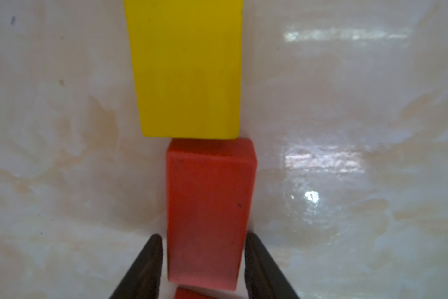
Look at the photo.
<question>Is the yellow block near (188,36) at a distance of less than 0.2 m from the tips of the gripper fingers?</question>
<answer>Yes</answer>
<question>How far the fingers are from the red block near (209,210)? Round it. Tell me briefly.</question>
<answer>The distance from the fingertips to the red block near (209,210) is 3 cm.</answer>
